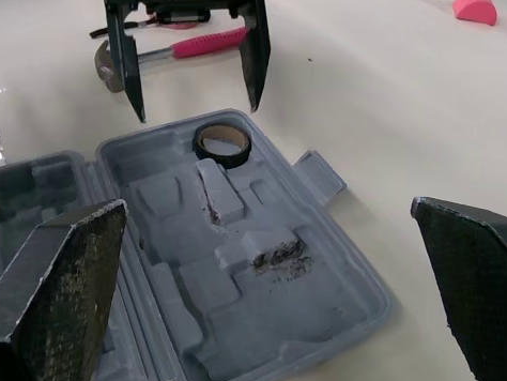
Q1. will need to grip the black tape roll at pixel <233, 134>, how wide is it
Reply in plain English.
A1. Approximately 1.7 inches.

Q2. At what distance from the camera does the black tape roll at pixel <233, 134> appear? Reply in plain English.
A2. It's about 12.4 inches away.

